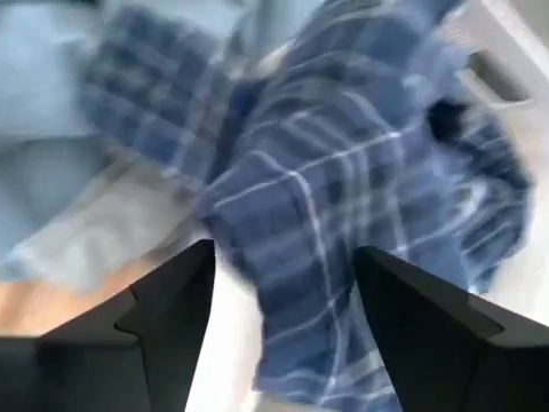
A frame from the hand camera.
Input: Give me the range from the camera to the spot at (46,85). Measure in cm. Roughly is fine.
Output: 20
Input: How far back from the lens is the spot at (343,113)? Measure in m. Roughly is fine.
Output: 0.12
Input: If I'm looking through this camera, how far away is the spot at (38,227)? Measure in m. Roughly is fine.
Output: 0.28
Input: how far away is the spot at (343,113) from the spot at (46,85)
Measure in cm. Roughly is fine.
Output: 18
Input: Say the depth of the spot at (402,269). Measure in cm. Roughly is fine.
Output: 9
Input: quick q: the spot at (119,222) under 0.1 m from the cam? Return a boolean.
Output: false
